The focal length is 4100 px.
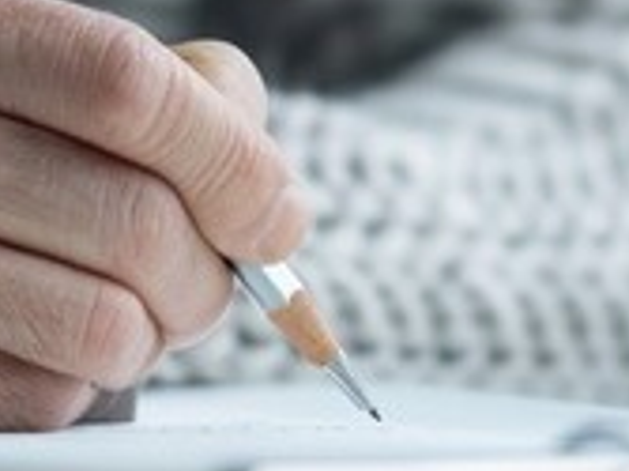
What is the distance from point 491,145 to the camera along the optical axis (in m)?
1.29

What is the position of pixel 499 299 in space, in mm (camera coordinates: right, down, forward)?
(56, 19, 1233)

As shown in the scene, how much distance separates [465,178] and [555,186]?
0.18ft

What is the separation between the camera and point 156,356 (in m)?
0.83

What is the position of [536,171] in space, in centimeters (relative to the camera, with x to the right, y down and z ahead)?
(7, -2, 130)

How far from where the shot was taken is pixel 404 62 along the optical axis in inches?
56.6

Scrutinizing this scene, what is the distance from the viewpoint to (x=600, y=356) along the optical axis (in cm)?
127

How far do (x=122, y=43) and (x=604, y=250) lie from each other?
532 mm

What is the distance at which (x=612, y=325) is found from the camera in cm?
128

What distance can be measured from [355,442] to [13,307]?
0.15 m

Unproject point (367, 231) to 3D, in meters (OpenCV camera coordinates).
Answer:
(0.02, 0.00, 1.22)

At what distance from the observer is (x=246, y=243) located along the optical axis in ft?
2.69

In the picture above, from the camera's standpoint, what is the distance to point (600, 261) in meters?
1.29

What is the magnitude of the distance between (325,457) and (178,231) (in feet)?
0.69

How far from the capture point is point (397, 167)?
123 centimetres

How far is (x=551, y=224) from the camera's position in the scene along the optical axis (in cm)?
129
